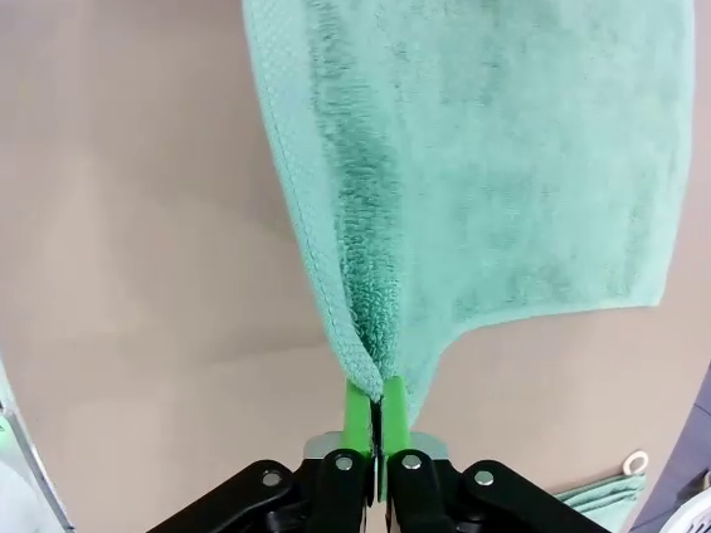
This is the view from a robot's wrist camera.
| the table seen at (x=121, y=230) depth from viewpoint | 0.21 m |
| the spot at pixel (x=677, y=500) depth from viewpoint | 2.15 m |
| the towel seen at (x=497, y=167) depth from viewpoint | 0.24 m |
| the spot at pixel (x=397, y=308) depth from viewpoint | 0.14 m |
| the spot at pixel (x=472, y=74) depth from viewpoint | 0.22 m |
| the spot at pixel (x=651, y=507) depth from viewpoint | 2.07 m |
